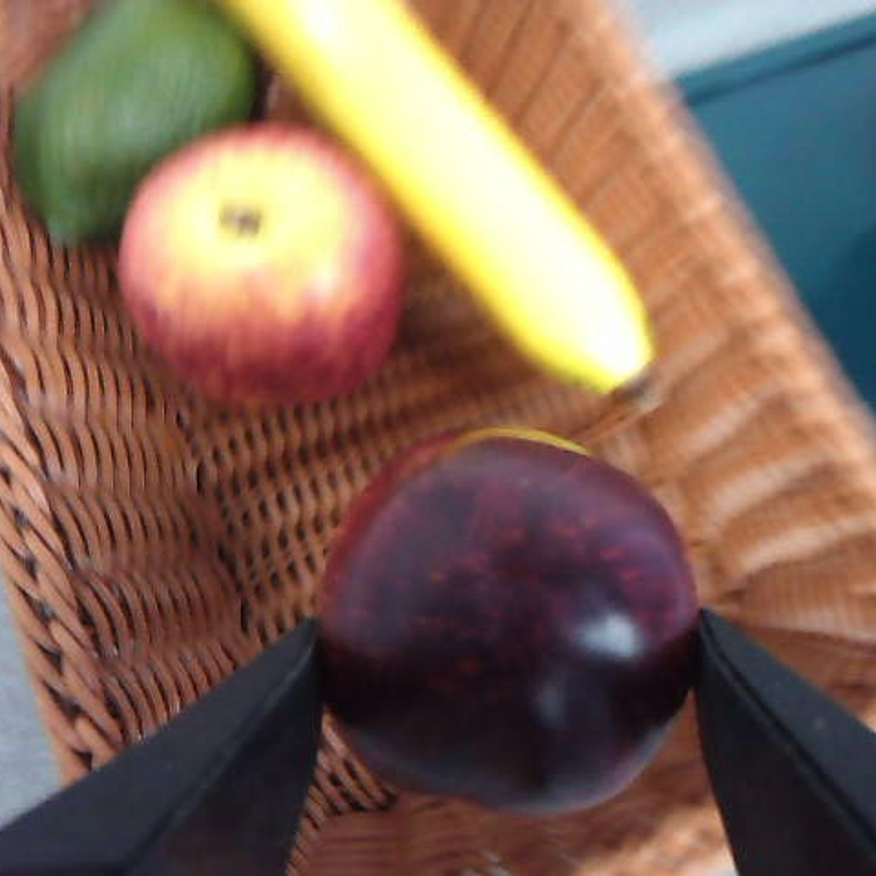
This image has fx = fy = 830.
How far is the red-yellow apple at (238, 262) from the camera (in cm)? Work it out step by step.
True size ≈ 6.6 cm
Endpoints: (119, 262), (400, 262)
Apparent size = 400 − 119 = 281 px
Distance = focal length × true size ÷ apparent size = 830 × 6.6 ÷ 281 = 19.5 cm
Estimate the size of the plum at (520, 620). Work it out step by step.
True size ≈ 4.9 cm
Endpoints: (326, 576), (690, 659)
Apparent size = √((690 − 326)² + (659 − 576)²) = 373 px
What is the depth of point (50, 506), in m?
0.19
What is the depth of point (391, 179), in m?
0.23
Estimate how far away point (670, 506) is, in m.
0.25
